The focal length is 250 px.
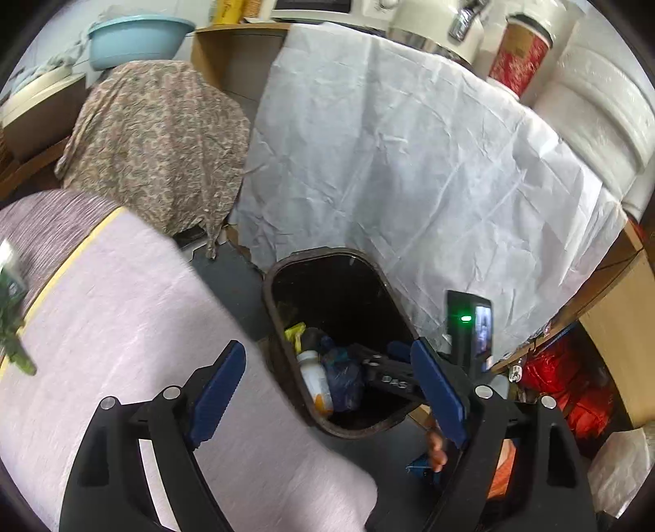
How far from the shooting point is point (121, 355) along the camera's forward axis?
0.116 meters

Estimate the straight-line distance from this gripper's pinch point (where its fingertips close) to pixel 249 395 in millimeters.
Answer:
61

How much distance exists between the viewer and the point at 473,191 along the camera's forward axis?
1.004 feet

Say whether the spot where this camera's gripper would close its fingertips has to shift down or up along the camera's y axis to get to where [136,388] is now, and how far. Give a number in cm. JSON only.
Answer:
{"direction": "down", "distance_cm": 3.6}

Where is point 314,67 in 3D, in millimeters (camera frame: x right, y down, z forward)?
(-28, -401, 365)

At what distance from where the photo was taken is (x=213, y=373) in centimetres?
8.4

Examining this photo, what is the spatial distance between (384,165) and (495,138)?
18.7cm

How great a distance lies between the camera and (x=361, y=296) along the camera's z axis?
0.492 metres

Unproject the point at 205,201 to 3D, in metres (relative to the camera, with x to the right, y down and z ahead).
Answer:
(-0.399, -0.235, 0.722)

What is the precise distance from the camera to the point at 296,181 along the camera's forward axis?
1.678 feet

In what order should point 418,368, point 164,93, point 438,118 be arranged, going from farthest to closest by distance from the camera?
point 164,93 > point 438,118 > point 418,368

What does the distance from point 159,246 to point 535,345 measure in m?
0.592

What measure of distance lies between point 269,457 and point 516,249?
0.383 m

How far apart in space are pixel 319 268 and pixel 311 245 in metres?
0.140

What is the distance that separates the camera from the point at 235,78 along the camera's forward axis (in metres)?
0.745

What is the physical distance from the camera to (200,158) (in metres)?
0.604

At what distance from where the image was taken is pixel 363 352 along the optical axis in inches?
10.37

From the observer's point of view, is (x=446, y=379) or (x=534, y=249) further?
(x=534, y=249)

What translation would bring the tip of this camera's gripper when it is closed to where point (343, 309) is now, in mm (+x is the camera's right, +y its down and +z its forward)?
(33, 46, 432)

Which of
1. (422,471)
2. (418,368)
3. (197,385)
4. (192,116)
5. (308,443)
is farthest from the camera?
(422,471)

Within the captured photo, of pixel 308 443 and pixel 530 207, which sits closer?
pixel 308 443

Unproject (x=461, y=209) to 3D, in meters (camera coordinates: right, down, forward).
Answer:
(0.195, -0.095, 0.325)

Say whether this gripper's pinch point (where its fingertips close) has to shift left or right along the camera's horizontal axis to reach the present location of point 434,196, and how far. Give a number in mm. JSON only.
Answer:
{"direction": "right", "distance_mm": 159}

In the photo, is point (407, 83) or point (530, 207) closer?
point (530, 207)

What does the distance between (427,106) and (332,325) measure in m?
0.531

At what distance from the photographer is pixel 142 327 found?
13.2 centimetres
